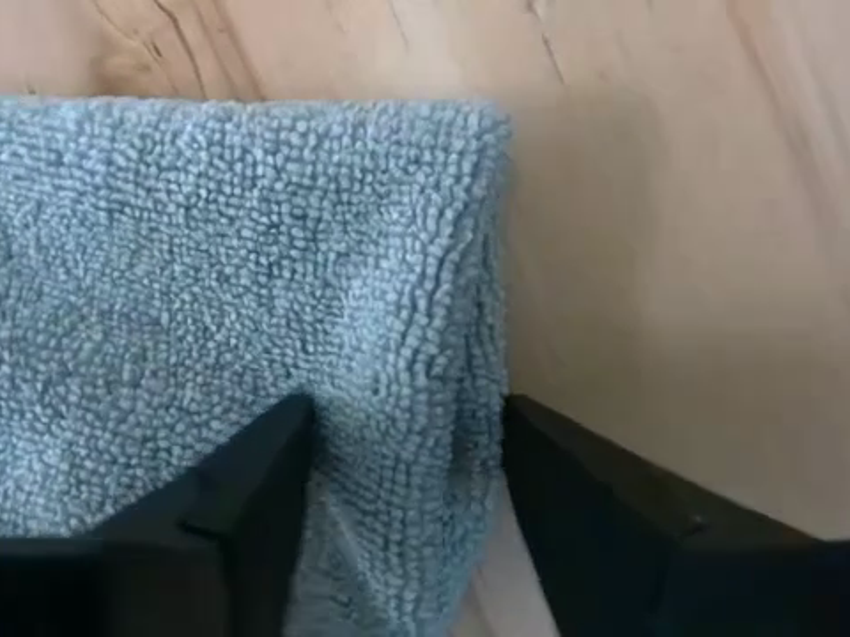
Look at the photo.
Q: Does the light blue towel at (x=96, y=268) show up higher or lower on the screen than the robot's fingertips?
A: higher
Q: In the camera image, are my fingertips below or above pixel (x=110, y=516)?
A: above
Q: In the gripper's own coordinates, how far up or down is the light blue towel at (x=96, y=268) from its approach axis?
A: 1.1 inches up
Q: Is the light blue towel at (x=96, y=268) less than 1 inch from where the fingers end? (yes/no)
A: no
